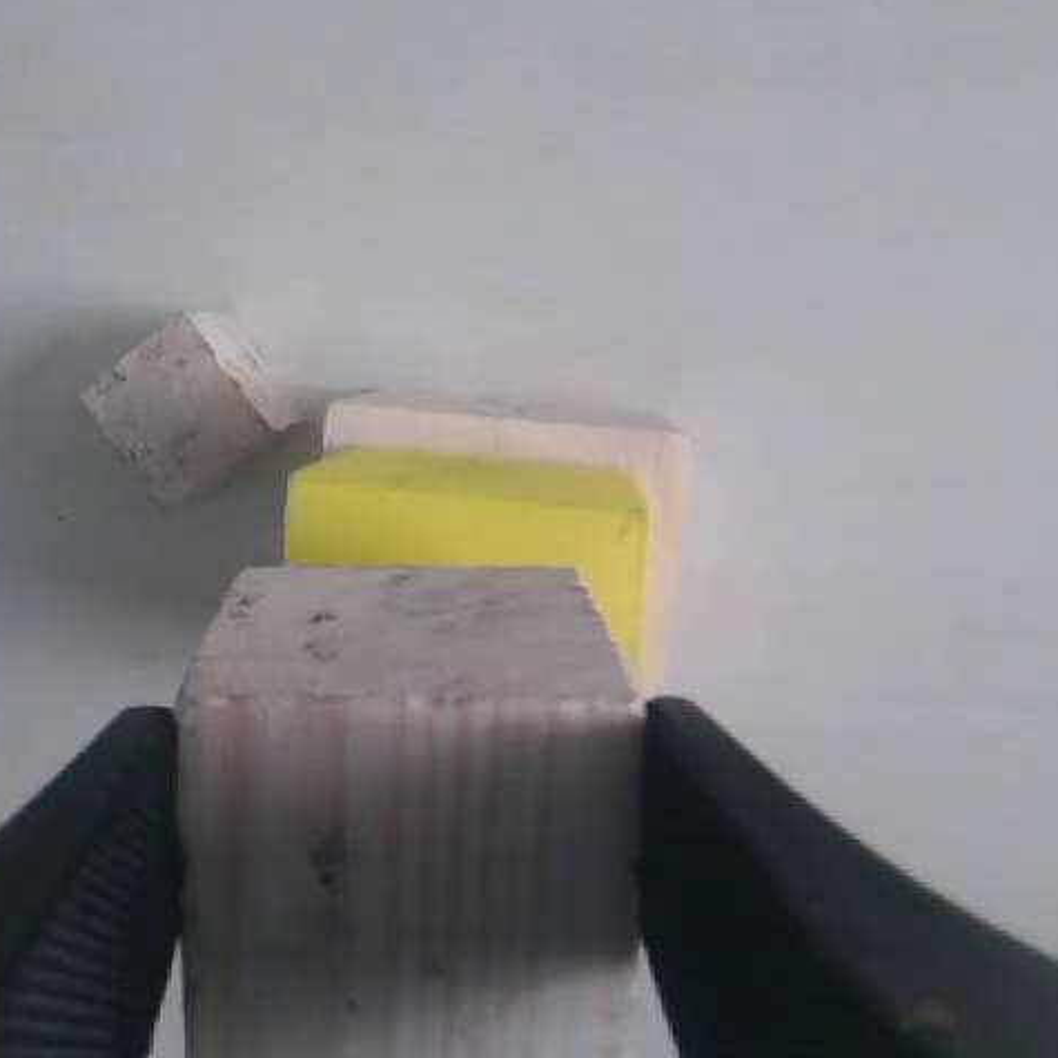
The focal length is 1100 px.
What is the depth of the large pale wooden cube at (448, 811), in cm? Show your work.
Actual span ≈ 4.3 cm
Endpoints: (181, 811), (635, 811)
Apparent span = 635 - 181 = 454 px
Distance from the camera = focal length · actual span / apparent span = 1100 · 4.3 / 454 = 10.4 cm
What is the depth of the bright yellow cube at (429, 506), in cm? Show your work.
Actual span ≈ 6.0 cm
Endpoints: (302, 470), (642, 568)
Apparent span = √((642 - 302)² + (568 - 470)²) = 354 px
Distance from the camera = focal length · actual span / apparent span = 1100 · 6.0 / 354 = 18.6 cm
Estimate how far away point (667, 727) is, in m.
0.102
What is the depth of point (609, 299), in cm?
30.7
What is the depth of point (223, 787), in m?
0.104
